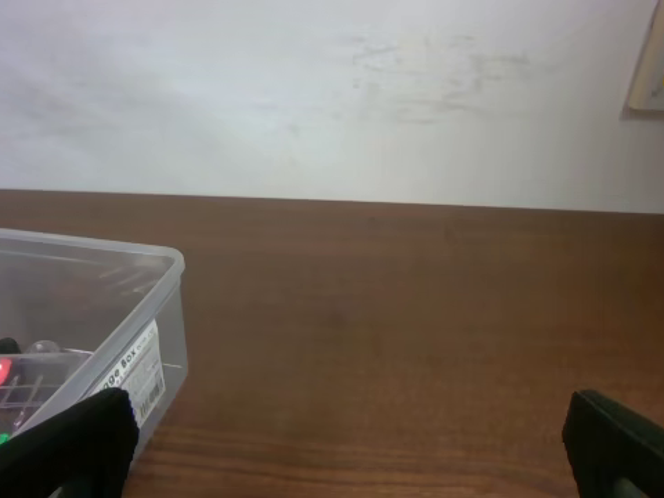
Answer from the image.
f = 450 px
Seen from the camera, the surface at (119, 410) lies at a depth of 9.1cm.
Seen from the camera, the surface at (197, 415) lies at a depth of 30.8cm.
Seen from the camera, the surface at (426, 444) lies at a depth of 28.7cm.
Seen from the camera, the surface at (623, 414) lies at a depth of 7.7cm.
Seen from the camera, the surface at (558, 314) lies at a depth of 40.6cm.
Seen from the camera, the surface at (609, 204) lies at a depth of 60.8cm.
